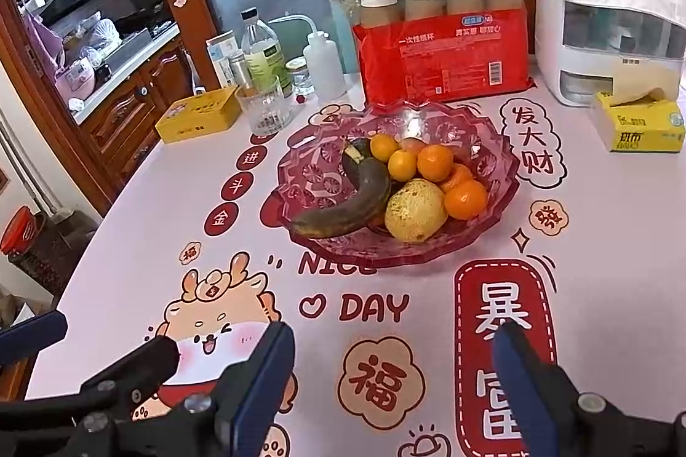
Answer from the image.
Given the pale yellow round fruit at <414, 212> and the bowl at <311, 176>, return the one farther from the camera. The bowl.
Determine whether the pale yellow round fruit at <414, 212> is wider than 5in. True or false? False.
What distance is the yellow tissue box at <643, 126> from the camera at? 43.6cm.
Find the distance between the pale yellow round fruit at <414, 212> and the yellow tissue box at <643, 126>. 36.5cm.
